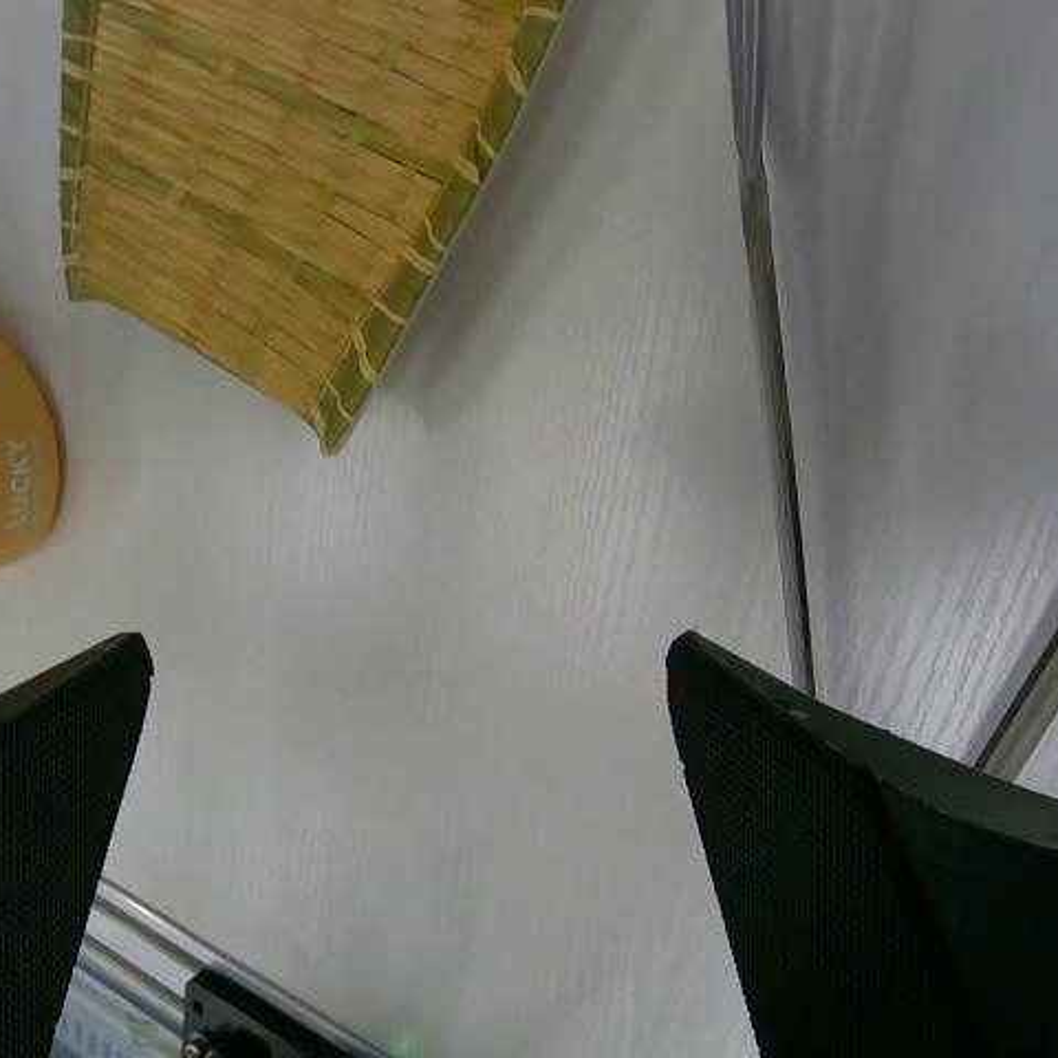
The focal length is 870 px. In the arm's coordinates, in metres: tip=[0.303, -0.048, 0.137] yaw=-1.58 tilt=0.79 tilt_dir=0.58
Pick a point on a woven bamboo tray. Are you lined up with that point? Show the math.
Woven bamboo tray: at (278, 159)
Going straight down, the gripper lands at: (612, 517)
Gap right in the image ~ -0.107 m
Gap up in the image ~ 0.104 m
Image right, in the arm's axes = (cos(yaw), sin(yaw)) = (cos(-1.58), sin(-1.58)) = (-0.009, -1.000)
Image up, in the arm's axes = (-sin(yaw), cos(yaw)) = (1.000, -0.009)
Move = gap right * image right + gap up * image up = -0.107 * (-0.009, -1.000) + 0.104 * (1.000, -0.009) = (0.105, 0.106) m
Target = tip + move = (0.303, -0.048) + (0.105, 0.106) = (0.408, 0.058) m
Distance to move = sqrt(0.105**2 + 0.106**2) = 0.149 m
Lined up (within 0.02 m)? 0.149 >= 0.02, so no
